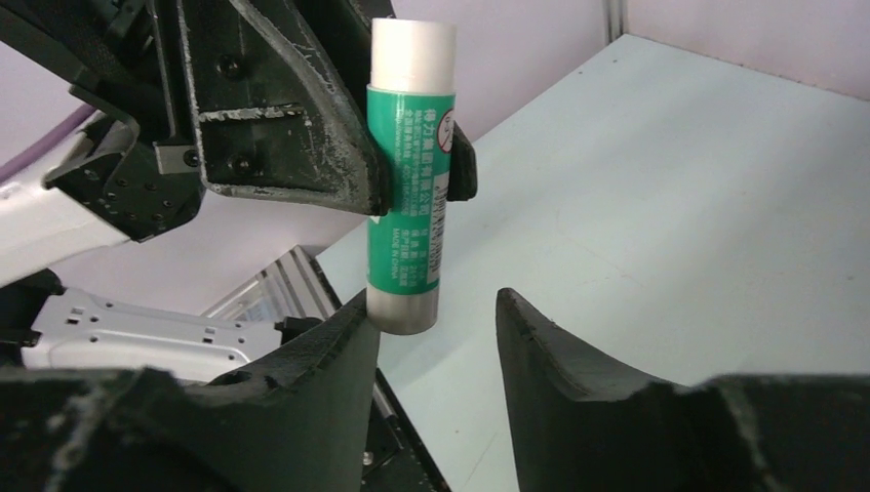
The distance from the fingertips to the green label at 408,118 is 7.3 cm.
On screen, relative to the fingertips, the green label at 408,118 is higher.
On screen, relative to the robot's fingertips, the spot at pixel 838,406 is lower.
